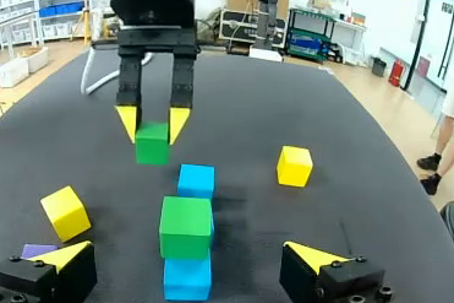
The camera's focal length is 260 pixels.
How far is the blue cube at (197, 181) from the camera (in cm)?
21.7
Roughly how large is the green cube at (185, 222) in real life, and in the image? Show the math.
True size ~ 3.9 cm
Edges: (185, 198), (185, 258)
Size in pixels = 258 - 198 = 60 px
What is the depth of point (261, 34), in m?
2.346
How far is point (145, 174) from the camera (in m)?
0.266
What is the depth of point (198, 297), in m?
0.160
